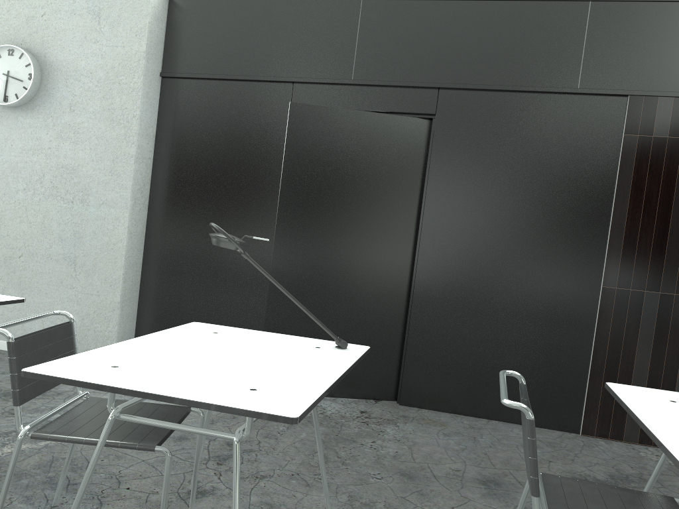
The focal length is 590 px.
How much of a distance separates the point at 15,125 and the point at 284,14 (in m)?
2.00

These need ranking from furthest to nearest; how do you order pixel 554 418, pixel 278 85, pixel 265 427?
pixel 278 85
pixel 554 418
pixel 265 427

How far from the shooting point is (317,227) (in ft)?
11.9

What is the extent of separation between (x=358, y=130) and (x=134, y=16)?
66.1 inches

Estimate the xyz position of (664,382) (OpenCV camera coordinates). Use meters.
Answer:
(1.84, 0.73, 3.34)

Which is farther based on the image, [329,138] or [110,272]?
[110,272]

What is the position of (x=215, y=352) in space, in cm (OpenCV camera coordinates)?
(-38, 30, 178)

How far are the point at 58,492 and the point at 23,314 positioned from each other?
2349 millimetres

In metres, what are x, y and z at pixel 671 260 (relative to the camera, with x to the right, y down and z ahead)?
(1.87, 0.03, 3.30)

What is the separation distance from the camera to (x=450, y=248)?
360cm

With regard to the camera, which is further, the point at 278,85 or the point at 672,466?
the point at 278,85

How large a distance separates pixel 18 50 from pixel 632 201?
4036 mm

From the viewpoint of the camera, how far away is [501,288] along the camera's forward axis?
139 inches

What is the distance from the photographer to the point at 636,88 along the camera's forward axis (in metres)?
3.35

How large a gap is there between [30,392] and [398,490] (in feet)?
4.97

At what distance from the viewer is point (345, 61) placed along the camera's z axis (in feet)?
12.3

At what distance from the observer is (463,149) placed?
11.7 ft

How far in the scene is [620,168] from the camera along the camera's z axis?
11.0 feet

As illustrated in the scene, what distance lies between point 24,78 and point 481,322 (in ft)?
11.2

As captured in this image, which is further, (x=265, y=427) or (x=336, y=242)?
(x=336, y=242)

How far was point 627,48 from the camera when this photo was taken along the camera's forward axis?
11.0 feet

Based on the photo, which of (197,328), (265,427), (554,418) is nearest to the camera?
(197,328)

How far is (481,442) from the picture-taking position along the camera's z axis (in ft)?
10.4
